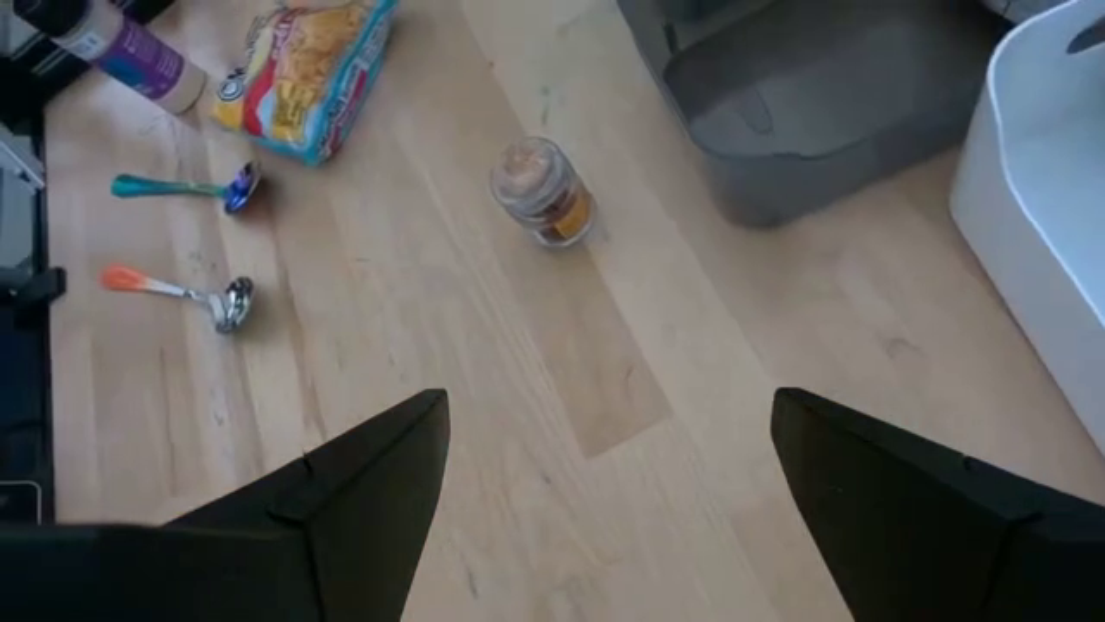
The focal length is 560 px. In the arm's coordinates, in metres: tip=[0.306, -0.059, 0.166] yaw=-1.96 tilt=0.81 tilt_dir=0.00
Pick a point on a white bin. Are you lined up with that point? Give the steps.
White bin: pixel (1054, 251)
Going straight down, the gripper lands at: (714, 479)
Gap right in the picture ~ 0.120 m
Gap up in the picture ~ 0.062 m
Picture right, in the arm's axes = (cos(yaw), sin(yaw)) = (cos(-1.96), sin(-1.96)) = (-0.379, -0.925)
Picture up, in the arm's axes = (-sin(yaw), cos(yaw)) = (0.925, -0.379)
Move = gap right * picture right + gap up * picture up = 0.120 * (-0.379, -0.925) + 0.062 * (0.925, -0.379) = (0.012, -0.134) m
Goal = tip + move = (0.306, -0.059) + (0.012, -0.134) = (0.318, -0.193) m
Distance to move = sqrt(0.012**2 + (-0.134)**2) = 0.135 m
Lined up (within 0.02 m)? 0.135 >= 0.02, so no
